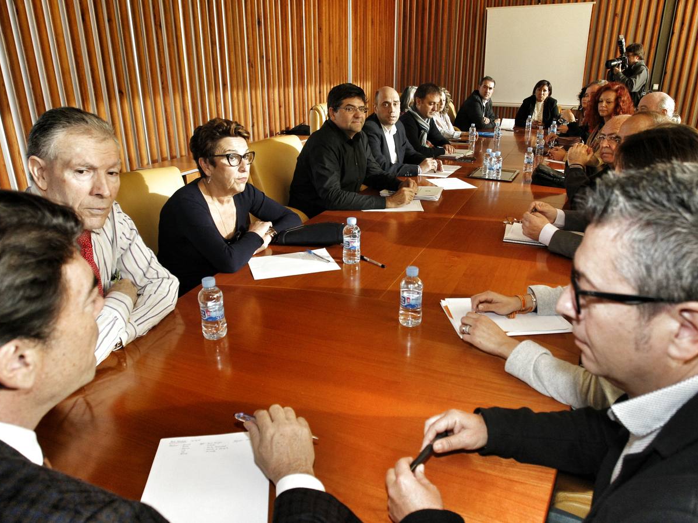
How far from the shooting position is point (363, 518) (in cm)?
86

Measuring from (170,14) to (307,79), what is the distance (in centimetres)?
242

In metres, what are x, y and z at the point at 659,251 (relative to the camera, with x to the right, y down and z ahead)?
(0.43, -0.01, 0.66)

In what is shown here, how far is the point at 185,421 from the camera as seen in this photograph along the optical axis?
3.59 feet

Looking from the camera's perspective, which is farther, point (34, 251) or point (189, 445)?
point (189, 445)

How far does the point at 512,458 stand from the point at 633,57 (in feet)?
23.0

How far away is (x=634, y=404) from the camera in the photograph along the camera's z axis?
0.76 m

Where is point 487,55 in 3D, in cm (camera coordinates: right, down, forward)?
(245, -364, 851)

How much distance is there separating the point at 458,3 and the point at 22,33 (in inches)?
291

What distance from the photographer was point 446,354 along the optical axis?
1.34 metres

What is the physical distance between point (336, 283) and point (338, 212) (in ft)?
3.34

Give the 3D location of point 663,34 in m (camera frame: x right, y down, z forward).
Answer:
(4.90, -3.54, 7.41)

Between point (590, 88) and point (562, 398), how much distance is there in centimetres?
505

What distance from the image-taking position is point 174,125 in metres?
4.45

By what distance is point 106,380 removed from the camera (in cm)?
124

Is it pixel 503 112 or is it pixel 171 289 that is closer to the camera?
pixel 171 289

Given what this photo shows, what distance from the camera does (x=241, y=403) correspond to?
1.15 meters

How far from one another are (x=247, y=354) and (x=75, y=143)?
2.94 feet

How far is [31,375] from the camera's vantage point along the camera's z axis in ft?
2.30

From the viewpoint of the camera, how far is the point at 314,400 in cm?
115

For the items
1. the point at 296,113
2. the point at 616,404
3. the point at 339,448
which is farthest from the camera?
the point at 296,113

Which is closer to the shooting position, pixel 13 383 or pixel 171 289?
pixel 13 383

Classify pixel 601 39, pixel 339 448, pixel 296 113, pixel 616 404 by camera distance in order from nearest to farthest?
1. pixel 616 404
2. pixel 339 448
3. pixel 296 113
4. pixel 601 39
